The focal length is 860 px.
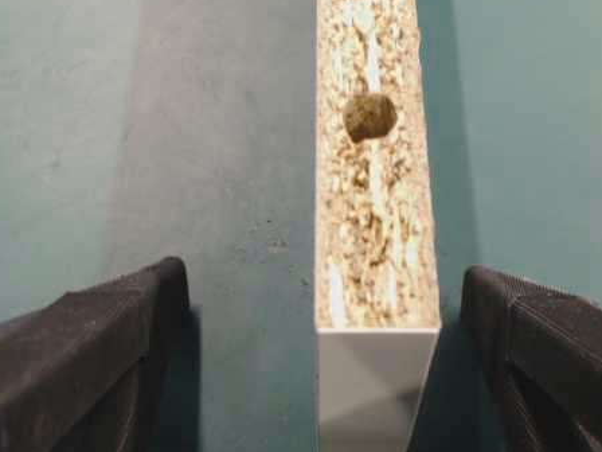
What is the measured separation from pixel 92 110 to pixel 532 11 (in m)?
0.113

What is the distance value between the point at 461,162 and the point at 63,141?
9.0 centimetres

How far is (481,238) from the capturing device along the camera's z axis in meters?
0.185

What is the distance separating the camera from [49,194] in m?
0.187

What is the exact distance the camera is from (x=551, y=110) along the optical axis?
204mm

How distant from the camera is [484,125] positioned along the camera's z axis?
0.662ft

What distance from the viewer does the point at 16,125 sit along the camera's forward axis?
196 millimetres

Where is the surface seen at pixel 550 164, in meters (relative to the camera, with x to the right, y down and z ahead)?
(0.057, -0.014, 0.196)

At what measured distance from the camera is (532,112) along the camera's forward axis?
0.204 meters

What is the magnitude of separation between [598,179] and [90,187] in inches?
4.47

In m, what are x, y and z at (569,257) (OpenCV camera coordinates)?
(0.058, 0.007, 0.182)

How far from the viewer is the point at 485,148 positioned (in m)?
0.198

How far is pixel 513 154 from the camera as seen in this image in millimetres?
197

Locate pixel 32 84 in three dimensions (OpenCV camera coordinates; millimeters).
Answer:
(-63, -33, 202)

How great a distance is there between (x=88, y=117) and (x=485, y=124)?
0.092 meters

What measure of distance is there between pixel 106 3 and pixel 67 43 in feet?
0.050

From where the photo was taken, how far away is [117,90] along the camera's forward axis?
0.201 m
